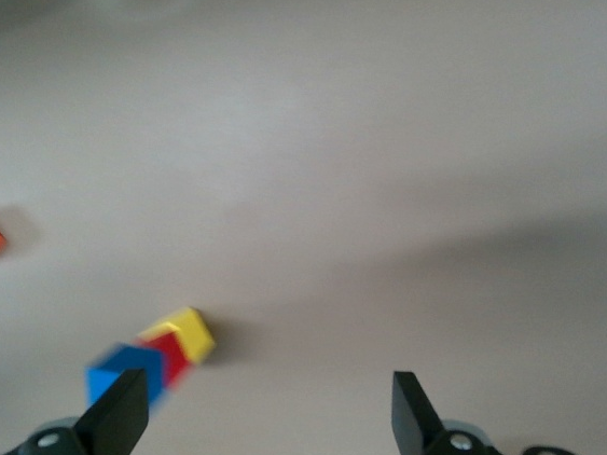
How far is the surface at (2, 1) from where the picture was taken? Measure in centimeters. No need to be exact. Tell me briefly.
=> The estimated depth of the surface at (2, 1) from the camera is 46 centimeters.
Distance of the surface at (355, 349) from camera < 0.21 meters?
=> No.
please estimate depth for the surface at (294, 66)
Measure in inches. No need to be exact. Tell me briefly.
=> The surface at (294, 66) has a depth from the camera of 16 inches.
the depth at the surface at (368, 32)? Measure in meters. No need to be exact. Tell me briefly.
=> Seen from the camera, the surface at (368, 32) lies at a depth of 0.40 meters.
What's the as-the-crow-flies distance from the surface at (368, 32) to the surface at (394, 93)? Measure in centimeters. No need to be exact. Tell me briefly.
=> distance from the surface at (368, 32) to the surface at (394, 93) is roughly 6 centimeters
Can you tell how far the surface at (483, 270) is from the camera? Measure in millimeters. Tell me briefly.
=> The distance between the lens and the surface at (483, 270) is 425 millimeters.
